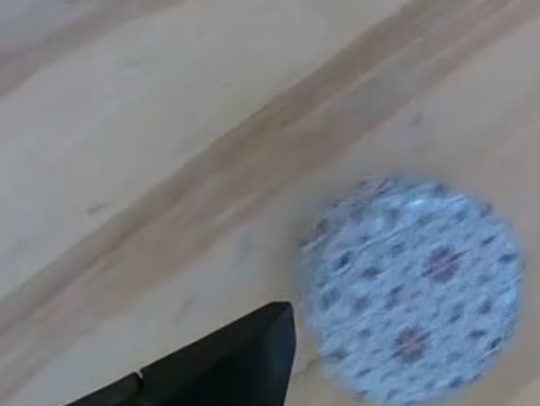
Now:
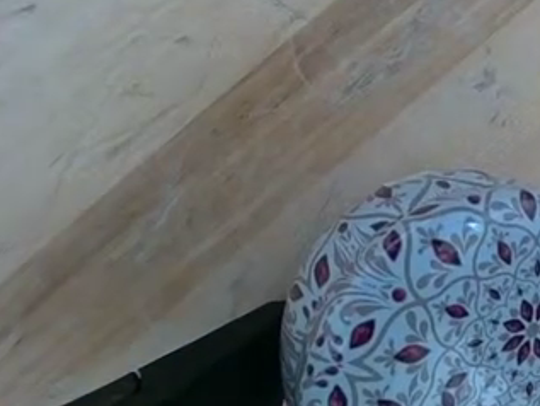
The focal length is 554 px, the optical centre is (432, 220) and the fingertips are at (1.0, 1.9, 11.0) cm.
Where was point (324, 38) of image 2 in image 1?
[314, 87]
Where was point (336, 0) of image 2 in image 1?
[324, 64]
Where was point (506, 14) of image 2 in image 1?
[436, 76]
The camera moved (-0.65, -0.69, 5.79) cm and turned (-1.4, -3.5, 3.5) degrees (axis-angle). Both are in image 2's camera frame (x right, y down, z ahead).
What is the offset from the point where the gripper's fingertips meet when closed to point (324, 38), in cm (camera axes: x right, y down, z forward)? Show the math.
Match in image 1: (314, 87)
Lens distortion: small
Corrected for the turn = (314, 87) rotated by (1.4, 3.5, -3.5) degrees = (340, 81)
Disparity in y = 81 - 38 = 43 px
Pixels from centre = 81 - 220 = -139 px
Depth = (focal length · move down - pixels from centre · move ahead) / disparity = (554 · (-0.69) - (-139) · 5.79) / 43 = (-382.26 - (-804.81)) / 43 = 422.55 / 43 = 9.8 cm
Right of the camera = (x - centre x) · depth / focal length = (324 - 432) · 9.8 / 554 = -1.9 cm
Down from the camera = (y - centre y) · depth / focal length = (38 - 220) · 9.8 / 554 = -3.2 cm
From the fingertips = (right, down, depth) - fingertips = (-1.9, -3.2, 9.8) - (1.0, 1.9, 11.0) = (-2.9, -5.1, -1.2) cm
Would the fingertips close on that exact spot? no
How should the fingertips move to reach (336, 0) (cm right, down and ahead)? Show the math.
Match in image 1: (324, 64)
Lens distortion: small
Corrected for the turn = (324, 64) rotated by (1.4, 3.5, -3.5) degrees = (348, 57)
Disparity in y = 57 - 0 = 57 px
Pixels from centre = 57 - 220 = -163 px
Depth = (focal length · move down - pixels from centre · move ahead) / disparity = (554 · (-0.69) - (-163) · 5.79) / 57 = (-382.26 - (-943.77)) / 57 = 561.51 / 57 = 9.9 cm
Right of the camera = (x - centre x) · depth / focal length = (336 - 432) · 9.9 / 554 = -1.7 cm
Down from the camera = (y - centre y) · depth / focal length = (0 - 220) · 9.9 / 554 = -3.9 cm
From the fingertips = (right, down, depth) - fingertips = (-1.7, -3.9, 9.9) - (1.0, 1.9, 11.0) = (-2.7, -5.8, -1.1) cm
Would the fingertips close on that exact spot? no
